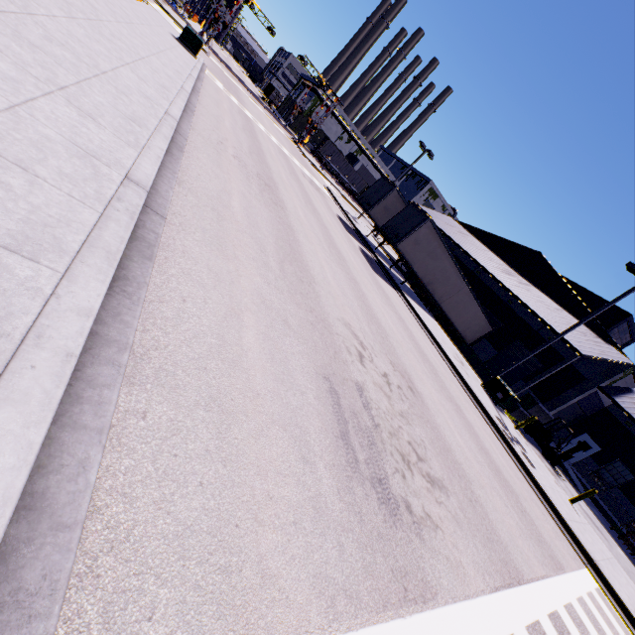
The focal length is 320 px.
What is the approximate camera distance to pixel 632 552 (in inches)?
761

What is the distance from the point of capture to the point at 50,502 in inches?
74.0

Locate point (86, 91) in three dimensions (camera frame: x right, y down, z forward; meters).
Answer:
(-4.01, -3.92, 5.52)

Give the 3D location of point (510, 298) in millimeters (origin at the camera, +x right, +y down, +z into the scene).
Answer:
(18225, -1827, 29984)

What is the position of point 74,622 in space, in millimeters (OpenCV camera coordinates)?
(-1295, 1629, 1695)

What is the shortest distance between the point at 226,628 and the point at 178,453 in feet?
4.09

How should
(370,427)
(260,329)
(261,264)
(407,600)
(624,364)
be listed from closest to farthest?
(407,600)
(260,329)
(370,427)
(261,264)
(624,364)

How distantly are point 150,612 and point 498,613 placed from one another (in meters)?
5.33

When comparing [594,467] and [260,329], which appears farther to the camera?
[594,467]

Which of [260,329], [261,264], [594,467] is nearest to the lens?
[260,329]

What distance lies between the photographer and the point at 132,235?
4133mm

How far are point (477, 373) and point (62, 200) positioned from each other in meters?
31.7

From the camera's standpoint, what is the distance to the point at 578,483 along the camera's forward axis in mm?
22812

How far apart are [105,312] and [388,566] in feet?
13.6

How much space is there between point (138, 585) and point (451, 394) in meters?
12.4

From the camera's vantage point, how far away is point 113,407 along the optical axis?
2514 mm

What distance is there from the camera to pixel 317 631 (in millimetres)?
2605

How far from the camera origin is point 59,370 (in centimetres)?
218

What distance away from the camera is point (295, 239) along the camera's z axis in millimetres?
10461

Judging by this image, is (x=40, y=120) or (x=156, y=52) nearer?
(x=40, y=120)

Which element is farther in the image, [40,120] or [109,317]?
[40,120]

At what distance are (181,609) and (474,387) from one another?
1703 centimetres

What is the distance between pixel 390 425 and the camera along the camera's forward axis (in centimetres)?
633
